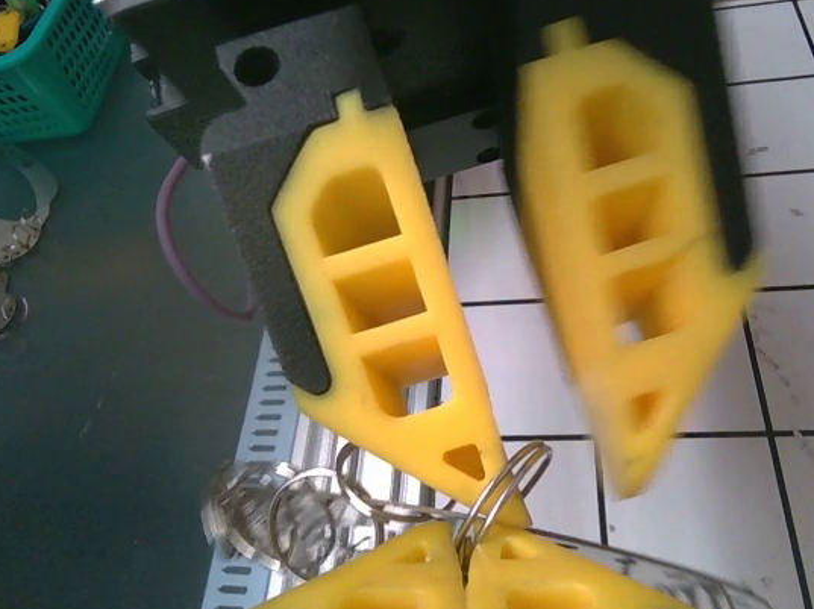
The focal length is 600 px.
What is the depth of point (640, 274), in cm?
8.3
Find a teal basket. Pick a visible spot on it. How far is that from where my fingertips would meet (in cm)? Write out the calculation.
Where the fingertips would meet: pixel (464, 555), depth ≈ 9.3 cm
Teal basket: pixel (43, 90), depth ≈ 52.9 cm
Forward = object depth - fingertip depth = 52.9 - 9.3 = 43.6 cm
Right of the fingertips ≈ -36.6 cm
Down from the fingertips ≈ -25.3 cm
Distance = sqrt(forward^2 + right^2 + down^2) = sqrt(43.6^2 + (-36.6)^2 + (-25.3)^2) = 62.3 cm
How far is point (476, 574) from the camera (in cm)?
7.2
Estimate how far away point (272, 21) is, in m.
0.085
